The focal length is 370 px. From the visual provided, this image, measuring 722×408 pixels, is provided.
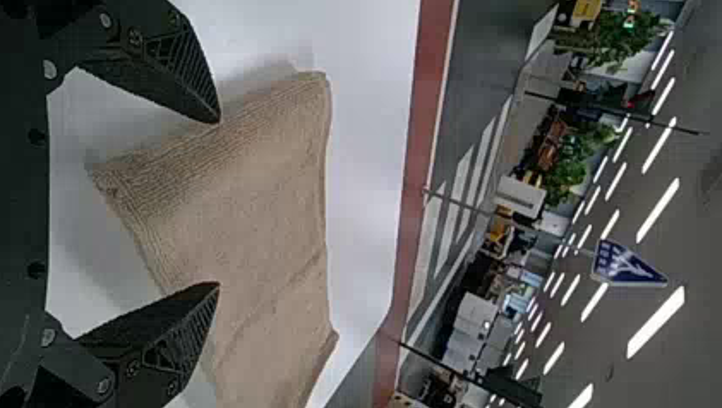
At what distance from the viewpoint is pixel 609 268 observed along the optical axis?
2.805 metres

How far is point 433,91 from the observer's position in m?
3.003

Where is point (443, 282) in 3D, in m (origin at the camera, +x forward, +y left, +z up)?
(6.609, -1.461, -1.387)

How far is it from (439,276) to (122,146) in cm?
620.5

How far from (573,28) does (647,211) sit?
12.488 ft

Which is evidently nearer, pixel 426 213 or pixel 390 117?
pixel 390 117

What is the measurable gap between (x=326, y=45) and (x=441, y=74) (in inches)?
115.85

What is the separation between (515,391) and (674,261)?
260.8 cm

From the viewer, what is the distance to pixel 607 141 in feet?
35.913

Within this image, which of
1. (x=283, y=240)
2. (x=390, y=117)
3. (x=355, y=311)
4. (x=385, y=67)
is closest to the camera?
(x=283, y=240)

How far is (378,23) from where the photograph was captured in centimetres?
37.2

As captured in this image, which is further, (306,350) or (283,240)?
(306,350)

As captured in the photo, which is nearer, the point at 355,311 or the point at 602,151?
the point at 355,311

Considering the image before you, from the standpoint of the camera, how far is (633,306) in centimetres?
524.2

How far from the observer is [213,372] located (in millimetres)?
317

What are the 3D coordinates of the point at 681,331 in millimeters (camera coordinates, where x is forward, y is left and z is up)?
(3901, -3390, -1352)

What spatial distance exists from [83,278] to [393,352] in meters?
5.404

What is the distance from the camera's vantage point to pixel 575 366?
644.6 cm

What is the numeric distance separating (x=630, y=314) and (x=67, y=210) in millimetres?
6650

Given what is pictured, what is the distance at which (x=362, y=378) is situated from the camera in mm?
4244

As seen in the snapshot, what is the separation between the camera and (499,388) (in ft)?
15.193

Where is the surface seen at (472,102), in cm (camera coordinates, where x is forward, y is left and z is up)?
(407.1, -122.4, 112.3)

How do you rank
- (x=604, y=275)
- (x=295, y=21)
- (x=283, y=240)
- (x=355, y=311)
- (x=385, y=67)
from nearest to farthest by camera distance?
1. (x=295, y=21)
2. (x=283, y=240)
3. (x=385, y=67)
4. (x=355, y=311)
5. (x=604, y=275)
